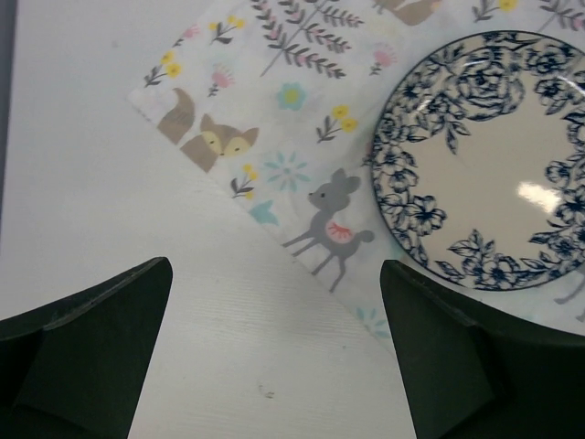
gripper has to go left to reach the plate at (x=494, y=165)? No
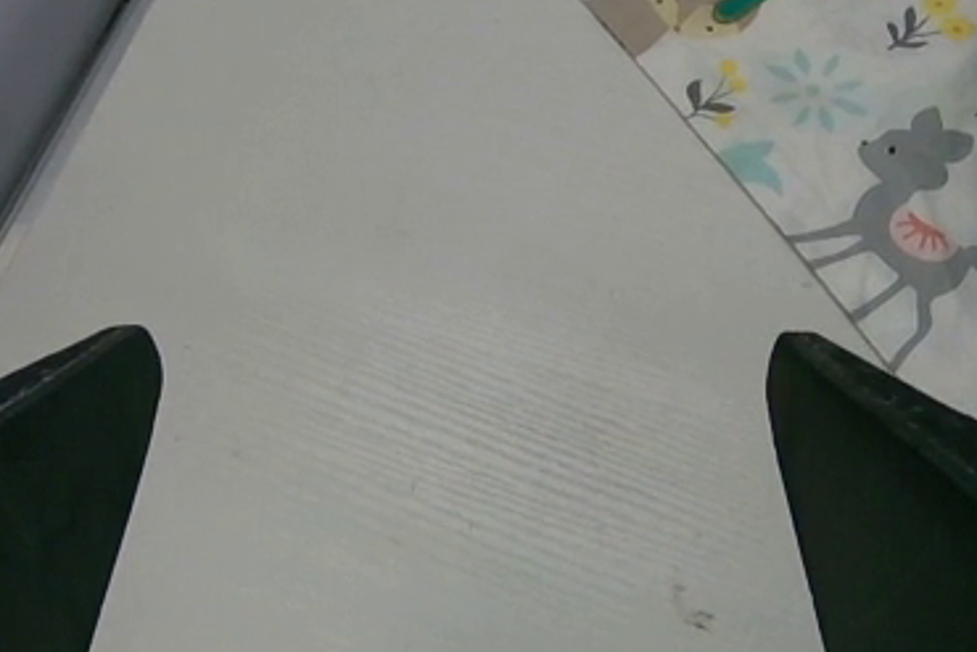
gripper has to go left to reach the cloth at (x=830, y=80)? No
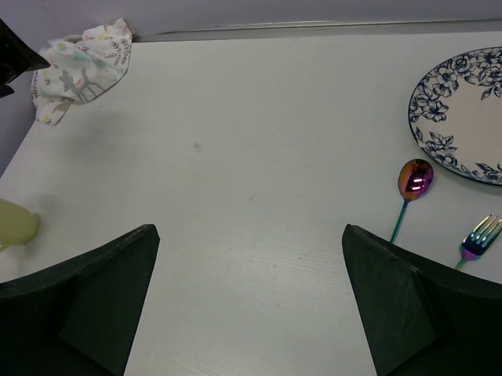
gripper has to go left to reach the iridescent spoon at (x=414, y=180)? No
